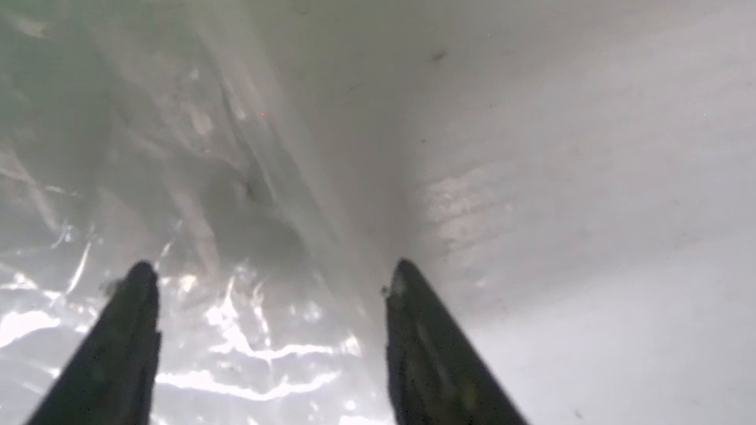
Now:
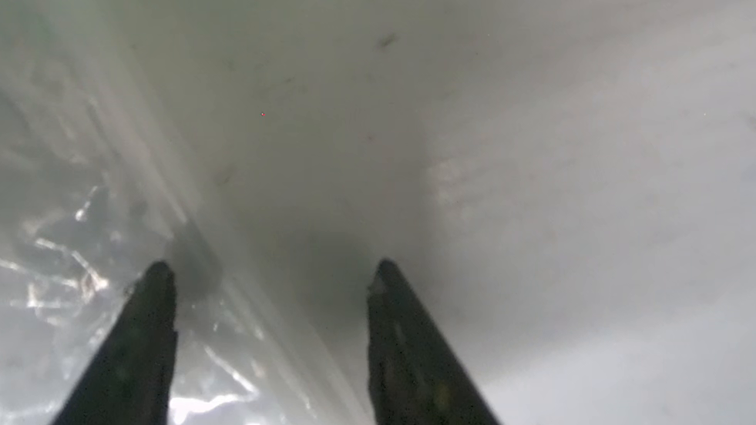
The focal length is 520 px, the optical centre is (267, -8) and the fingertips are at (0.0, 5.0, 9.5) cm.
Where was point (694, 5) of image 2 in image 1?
[711, 29]
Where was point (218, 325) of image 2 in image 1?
[306, 304]
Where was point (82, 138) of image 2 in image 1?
[211, 133]
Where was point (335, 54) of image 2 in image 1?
[401, 65]
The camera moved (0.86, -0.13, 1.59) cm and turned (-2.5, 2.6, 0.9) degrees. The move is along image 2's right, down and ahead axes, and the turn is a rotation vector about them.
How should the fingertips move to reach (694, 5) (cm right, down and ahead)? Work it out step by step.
Same point in image 1: (711, 29)
Lens distortion: small
Corrected for the turn = (711, 29) rotated by (2.5, -2.6, -0.9) degrees = (671, -1)
Parallax in x = 671 − 694 = -23 px
Pixels from centre = 671 − 267 = 404 px
Depth = (focal length × move right − pixels from centre × move ahead) ÷ parallax = (520 × 0.86 − 404 × 1.59) ÷ (-23) = (447.2 − 642.36) ÷ (-23) = -195.16 ÷ (-23) = 8.5 cm
Right of the camera = (x − centre x) × depth ÷ focal length = (694 − 267) × 8.5 ÷ 520 = 7.0 cm
Down from the camera = (y − centre y) × depth ÷ focal length = (5 − (-8)) × 8.5 ÷ 520 = 0.2 cm
From the fingertips = (right, down, depth) − fingertips = (7.0, 0.2, 8.5) − (0.0, 5.0, 9.5) = (7.0, -4.8, -1.0) cm
Between the fingers? no
